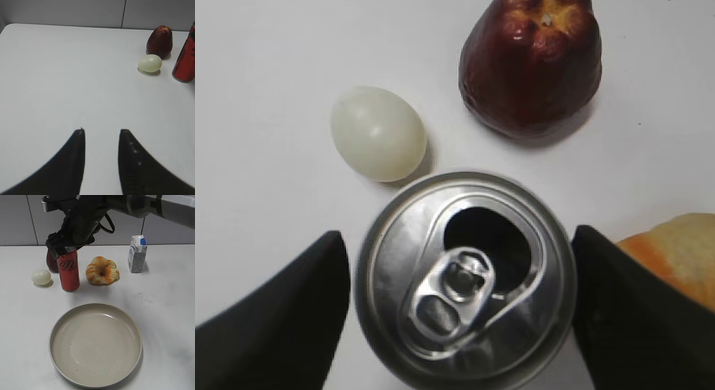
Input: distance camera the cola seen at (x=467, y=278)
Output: Approximately 9.4 cm
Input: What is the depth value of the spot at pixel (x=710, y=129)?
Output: Approximately 22.4 cm
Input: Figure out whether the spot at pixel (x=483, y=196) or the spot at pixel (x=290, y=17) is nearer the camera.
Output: The spot at pixel (x=483, y=196)
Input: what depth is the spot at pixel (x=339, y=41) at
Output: Approximately 26.1 cm
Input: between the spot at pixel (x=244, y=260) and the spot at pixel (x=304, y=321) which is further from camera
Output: The spot at pixel (x=244, y=260)
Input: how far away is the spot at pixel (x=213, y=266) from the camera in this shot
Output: Approximately 24.7 cm
